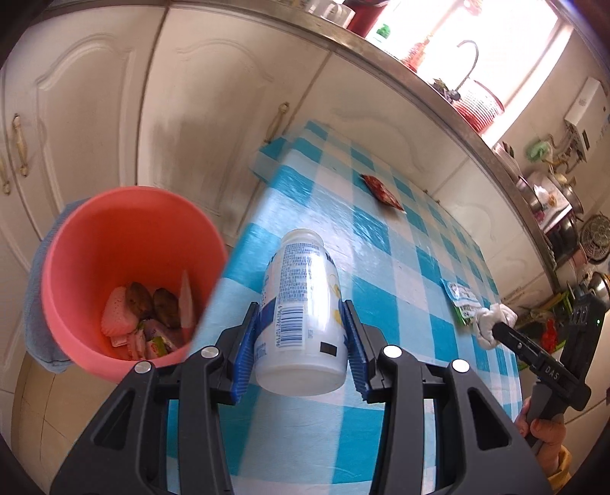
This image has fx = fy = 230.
Give an estimate of the distance between the white plastic bottle at <301, 304> and the pink bin at <130, 273>.
A) 379 millimetres B) 178 millimetres
-> A
Looking at the white plastic bottle at <301, 304>, how wide is it?
A) 35 millimetres B) 66 millimetres C) 126 millimetres
-> A
Depth-wise, which is further back, the blue-checked table at <400, 273> or the white plastic bottle at <301, 304>?
A) the blue-checked table B) the white plastic bottle
-> A
